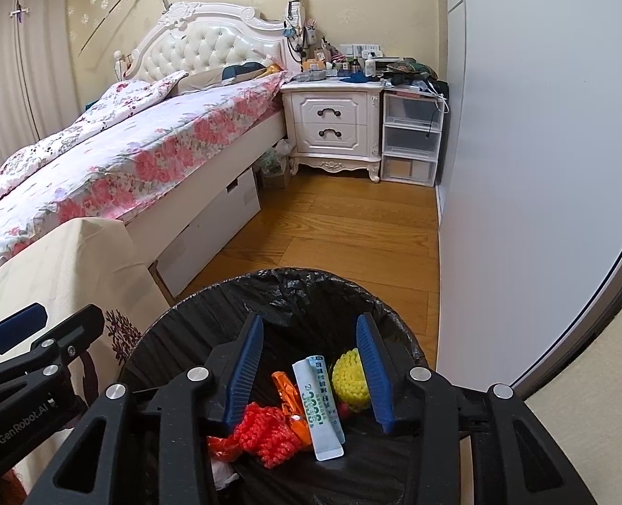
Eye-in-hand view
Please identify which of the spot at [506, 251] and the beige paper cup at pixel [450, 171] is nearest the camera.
No beige paper cup in view
Please compute the straight-line distance between the spot at [153, 328] and the spot at [144, 363].
0.038 m
Give the pixel coordinates of the floor.
[347, 230]
Do you have the trash bin in sight? Write 1 for yes and 0 for no.
1
Work out how far the netting wad at pixel [264, 432] is from the camera's viewpoint.
0.202 m
From this vantage point, how far off is the spot at [276, 192]?
1.519 m
